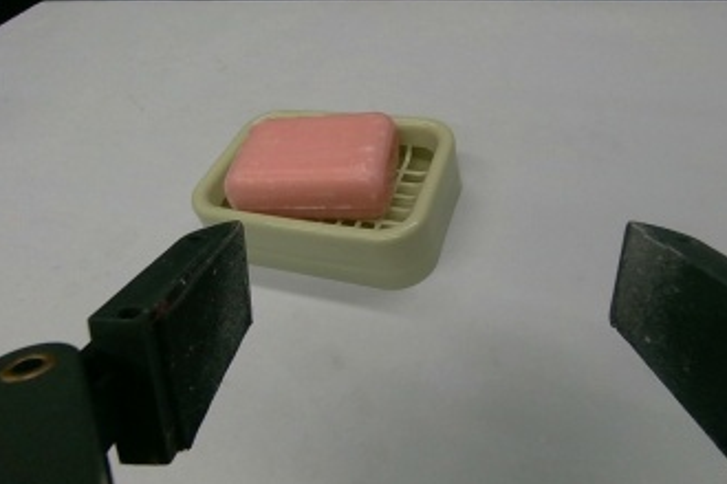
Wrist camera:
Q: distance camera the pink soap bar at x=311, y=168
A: ~21.5 cm
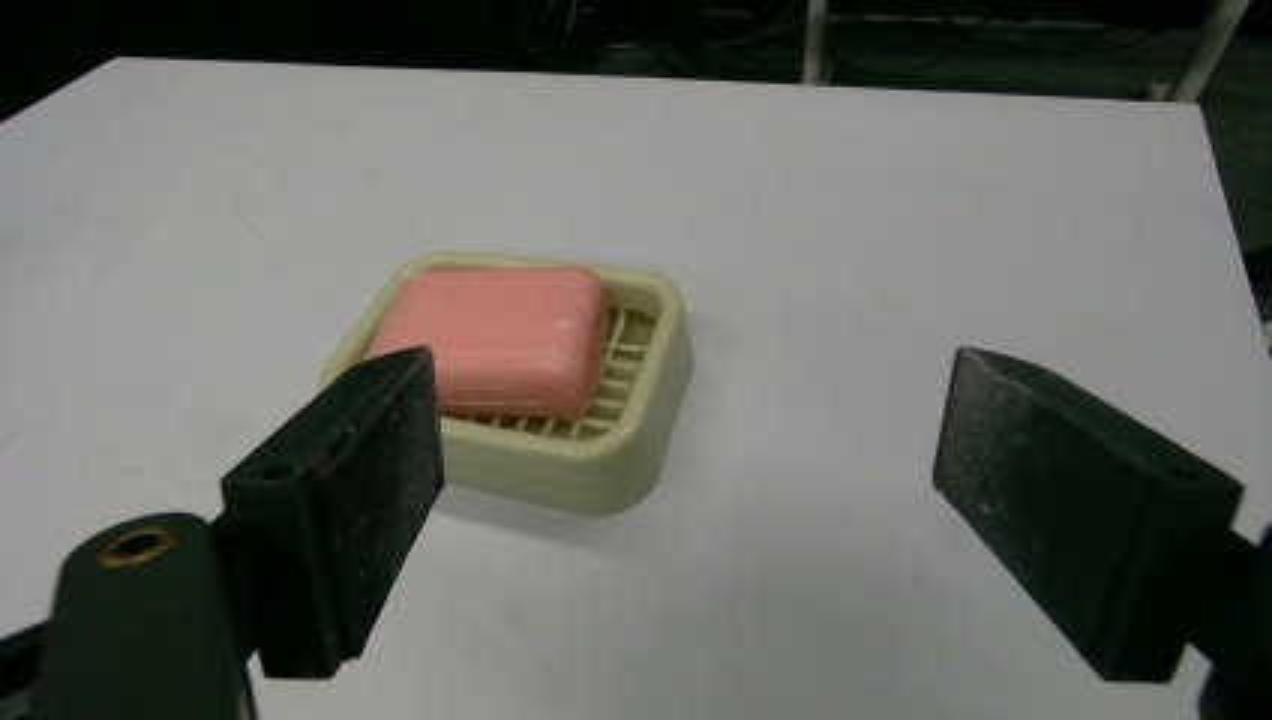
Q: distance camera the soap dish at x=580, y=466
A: ~19.9 cm
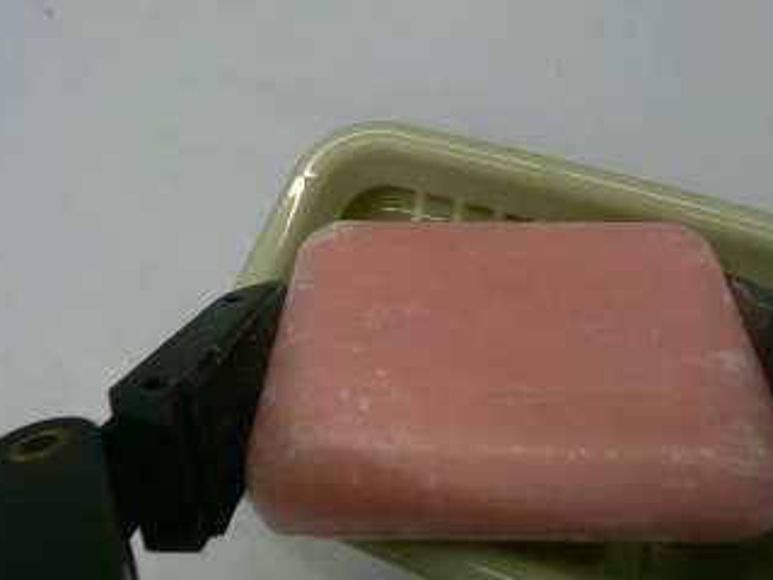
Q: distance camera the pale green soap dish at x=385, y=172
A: ~12.5 cm
